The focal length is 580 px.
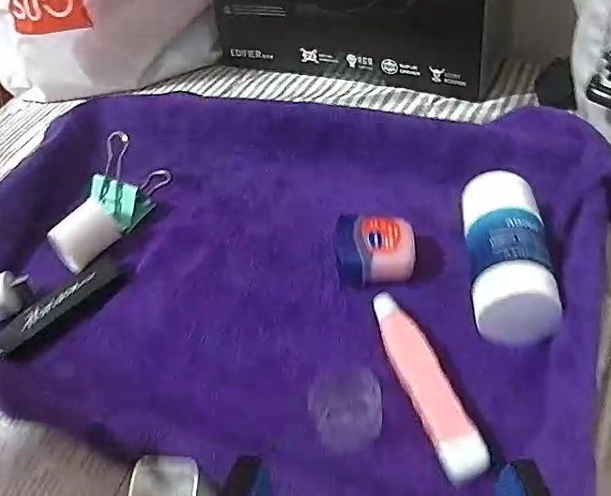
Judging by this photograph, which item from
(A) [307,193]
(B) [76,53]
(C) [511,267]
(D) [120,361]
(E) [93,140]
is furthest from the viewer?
(B) [76,53]

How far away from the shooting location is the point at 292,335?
0.253 m

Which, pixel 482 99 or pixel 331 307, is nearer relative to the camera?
pixel 331 307

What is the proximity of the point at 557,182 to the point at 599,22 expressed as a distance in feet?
0.291

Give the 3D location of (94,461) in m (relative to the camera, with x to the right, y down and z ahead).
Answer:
(-0.094, 0.089, 0.226)

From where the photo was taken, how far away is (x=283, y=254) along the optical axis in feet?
0.948

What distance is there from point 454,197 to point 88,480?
0.741 ft

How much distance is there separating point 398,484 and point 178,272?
6.14 inches

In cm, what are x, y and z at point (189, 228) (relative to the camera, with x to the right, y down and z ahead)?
(-6.4, -1.2, 31.4)

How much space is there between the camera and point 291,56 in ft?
1.402

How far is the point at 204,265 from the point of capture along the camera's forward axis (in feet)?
0.957

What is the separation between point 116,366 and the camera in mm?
255

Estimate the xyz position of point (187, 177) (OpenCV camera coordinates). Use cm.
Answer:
(-7.3, -4.4, 35.0)

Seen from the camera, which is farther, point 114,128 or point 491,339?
point 114,128

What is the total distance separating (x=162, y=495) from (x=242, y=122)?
8.95 inches

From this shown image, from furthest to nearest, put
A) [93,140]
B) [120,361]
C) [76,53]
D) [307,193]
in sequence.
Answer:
[76,53] > [93,140] > [307,193] > [120,361]

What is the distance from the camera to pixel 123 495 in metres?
0.213

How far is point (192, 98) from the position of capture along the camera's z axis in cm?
35.7

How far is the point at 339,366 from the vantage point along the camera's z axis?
238mm

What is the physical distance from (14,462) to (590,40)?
35.1cm

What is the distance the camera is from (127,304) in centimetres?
28.1

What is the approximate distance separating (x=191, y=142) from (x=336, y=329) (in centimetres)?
17.3

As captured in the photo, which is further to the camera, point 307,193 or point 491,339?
point 307,193
